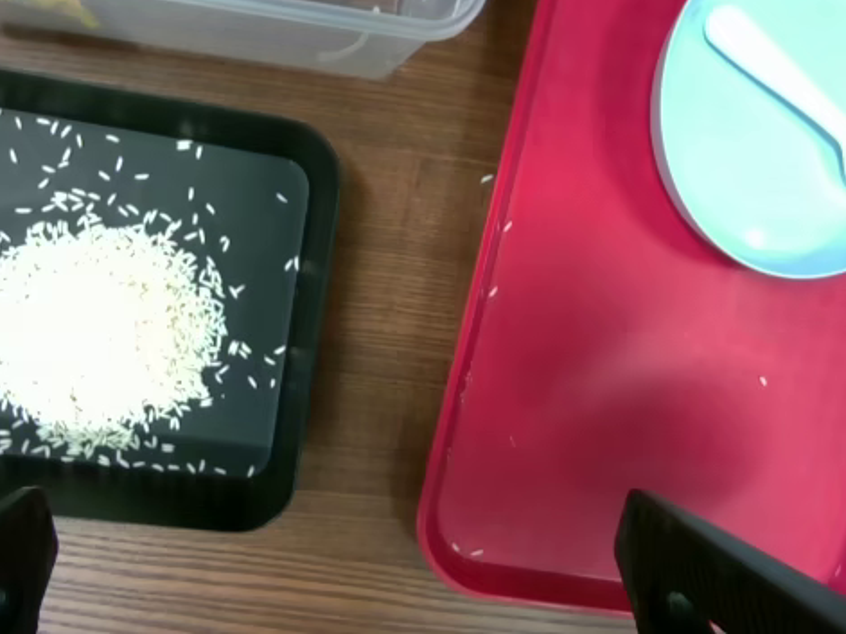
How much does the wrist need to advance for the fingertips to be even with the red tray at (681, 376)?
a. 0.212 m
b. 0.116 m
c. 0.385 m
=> a
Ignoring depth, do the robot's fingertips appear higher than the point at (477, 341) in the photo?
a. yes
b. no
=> b
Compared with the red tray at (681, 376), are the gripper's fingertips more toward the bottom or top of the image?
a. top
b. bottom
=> b
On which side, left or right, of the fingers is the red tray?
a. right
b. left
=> a
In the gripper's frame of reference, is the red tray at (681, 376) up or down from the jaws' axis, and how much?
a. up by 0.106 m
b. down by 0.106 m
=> b
